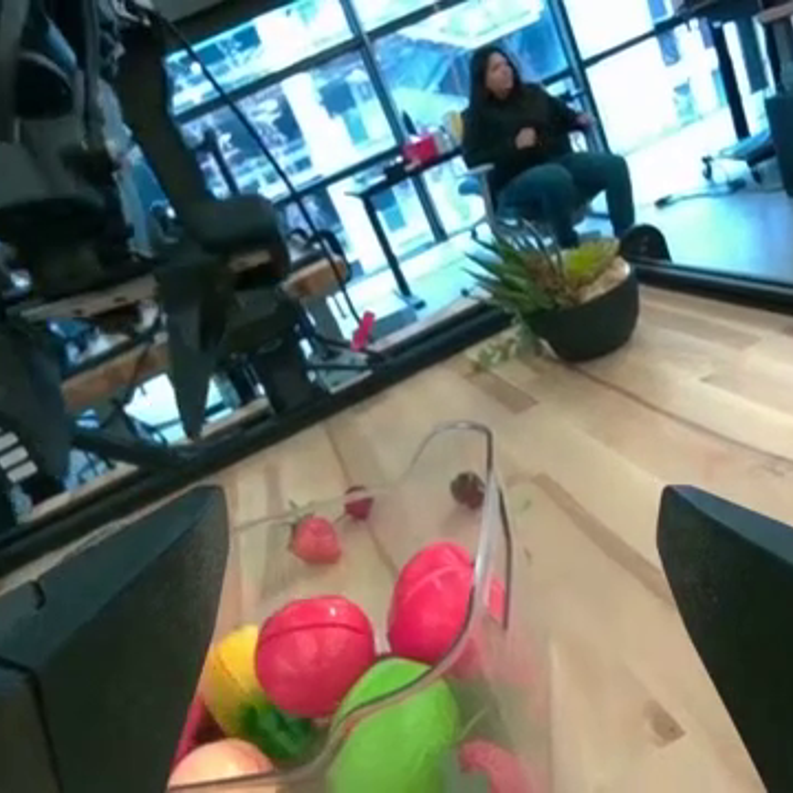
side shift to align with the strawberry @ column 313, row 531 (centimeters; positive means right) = -6.7
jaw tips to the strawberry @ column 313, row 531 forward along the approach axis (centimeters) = 34.0
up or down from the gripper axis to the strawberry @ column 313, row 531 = down
